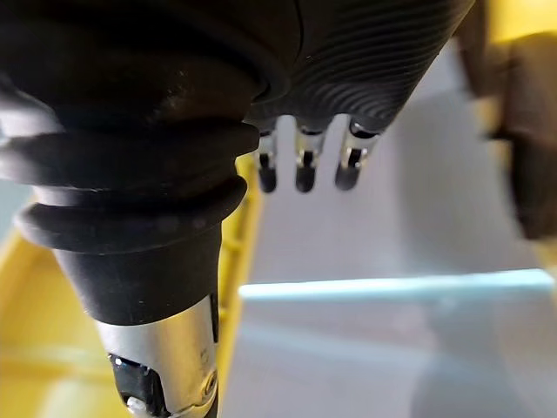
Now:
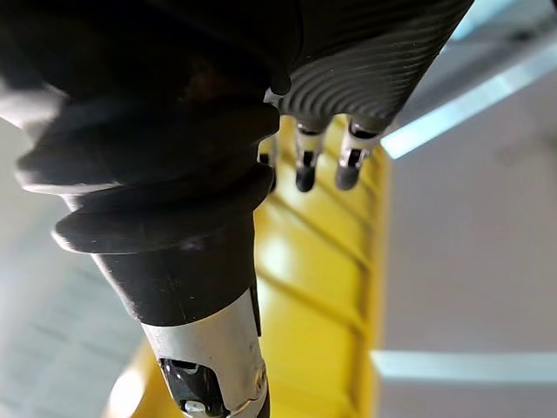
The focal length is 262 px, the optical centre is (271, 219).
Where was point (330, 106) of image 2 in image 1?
on the gripper
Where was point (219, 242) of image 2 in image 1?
on the gripper
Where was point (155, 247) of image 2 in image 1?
on the gripper
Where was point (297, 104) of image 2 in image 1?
on the gripper
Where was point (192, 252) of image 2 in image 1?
on the gripper
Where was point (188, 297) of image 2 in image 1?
on the gripper
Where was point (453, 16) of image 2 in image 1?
on the gripper
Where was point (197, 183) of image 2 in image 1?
on the gripper
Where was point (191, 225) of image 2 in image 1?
on the gripper
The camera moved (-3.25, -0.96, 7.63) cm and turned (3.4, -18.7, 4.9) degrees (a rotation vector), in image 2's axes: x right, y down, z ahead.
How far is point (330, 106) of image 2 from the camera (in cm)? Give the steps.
Same point in image 1: it moves with the camera, so can't triangulate
Depth by eye: about 9.4 cm
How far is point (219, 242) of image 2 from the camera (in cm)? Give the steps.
Same point in image 1: it moves with the camera, so can't triangulate
Depth by eye: about 7.4 cm
